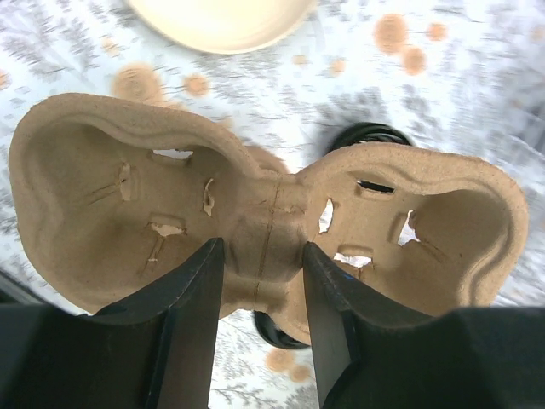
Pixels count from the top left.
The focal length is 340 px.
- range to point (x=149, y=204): 173 mm
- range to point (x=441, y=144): 399 mm
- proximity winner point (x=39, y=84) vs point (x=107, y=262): point (x=107, y=262)
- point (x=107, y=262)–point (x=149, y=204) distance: 35 mm
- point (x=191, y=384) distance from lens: 82 mm
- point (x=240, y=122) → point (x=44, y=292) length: 276 mm
